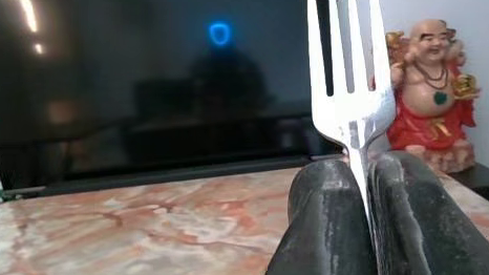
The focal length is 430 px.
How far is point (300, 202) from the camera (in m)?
0.082
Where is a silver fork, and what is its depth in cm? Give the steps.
Position in the image: (354, 118)
Opposite edges: (312, 105), (393, 95)
Size in pixels = sqrt((393 - 312)**2 + (105 - 95)**2) = 82 px
Actual size ~ 2.3 cm
Distance from the camera = focal length * actual size / size in pixels = 430 * 2.3 / 82 = 12.1 cm
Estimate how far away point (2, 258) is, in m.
0.608
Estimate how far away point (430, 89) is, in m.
1.271
